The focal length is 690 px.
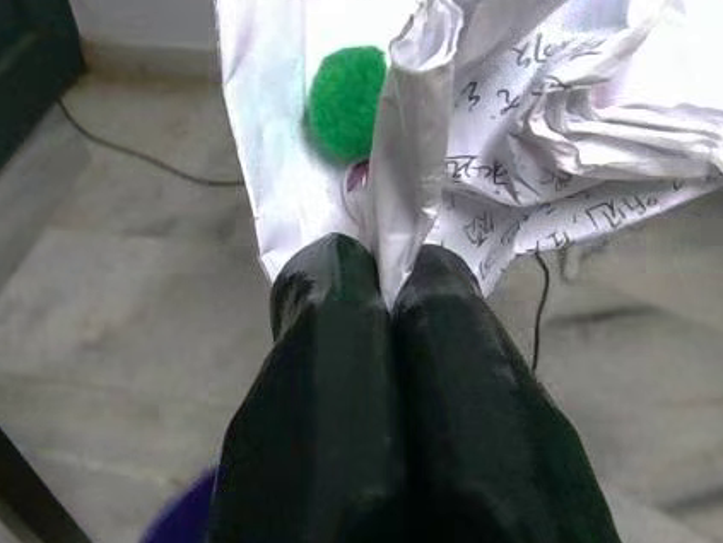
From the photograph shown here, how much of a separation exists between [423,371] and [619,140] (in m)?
0.06

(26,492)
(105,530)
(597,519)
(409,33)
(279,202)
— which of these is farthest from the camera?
(105,530)

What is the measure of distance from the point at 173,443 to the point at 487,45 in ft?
2.79

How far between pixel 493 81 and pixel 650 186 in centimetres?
3.2

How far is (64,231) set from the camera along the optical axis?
1.11 metres

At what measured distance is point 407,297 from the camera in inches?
3.31

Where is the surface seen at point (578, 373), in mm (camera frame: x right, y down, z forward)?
(282, 133, 938)

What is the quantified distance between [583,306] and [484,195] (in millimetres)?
940

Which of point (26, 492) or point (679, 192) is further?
point (26, 492)

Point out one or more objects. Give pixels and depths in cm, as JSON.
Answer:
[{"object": "crumpled white paper", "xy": [540, 127], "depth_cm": 10.6}]

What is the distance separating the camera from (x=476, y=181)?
0.11 meters

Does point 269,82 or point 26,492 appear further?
point 26,492

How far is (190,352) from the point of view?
959mm

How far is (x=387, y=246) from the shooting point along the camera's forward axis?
0.09m

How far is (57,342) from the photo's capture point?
0.97m

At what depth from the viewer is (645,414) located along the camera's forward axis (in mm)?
906

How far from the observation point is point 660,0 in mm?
111

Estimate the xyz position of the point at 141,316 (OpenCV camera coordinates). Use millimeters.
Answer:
(-322, 66, 997)
